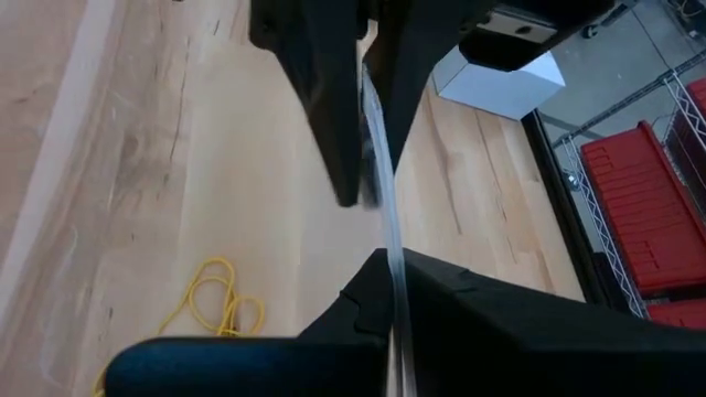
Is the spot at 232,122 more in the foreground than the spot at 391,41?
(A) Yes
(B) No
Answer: (B)
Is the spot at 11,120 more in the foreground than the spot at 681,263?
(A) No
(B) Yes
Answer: (B)
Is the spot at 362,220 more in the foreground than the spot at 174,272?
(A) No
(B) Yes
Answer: (A)
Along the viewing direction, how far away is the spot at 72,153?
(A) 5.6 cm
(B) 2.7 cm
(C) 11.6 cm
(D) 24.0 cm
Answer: (D)
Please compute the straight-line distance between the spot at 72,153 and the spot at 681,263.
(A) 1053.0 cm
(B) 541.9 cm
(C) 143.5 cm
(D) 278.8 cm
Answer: (C)
